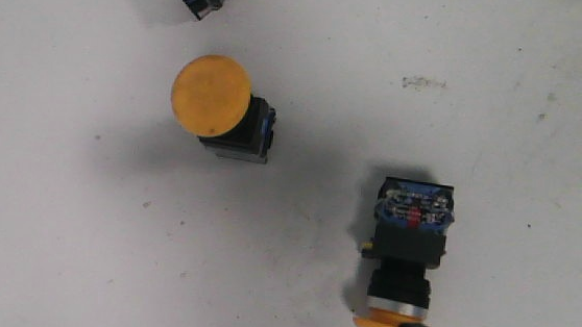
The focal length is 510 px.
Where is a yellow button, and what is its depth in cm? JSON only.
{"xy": [212, 87], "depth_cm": 23.0}
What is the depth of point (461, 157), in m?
0.273
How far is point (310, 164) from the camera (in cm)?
29.1
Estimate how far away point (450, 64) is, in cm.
28.0
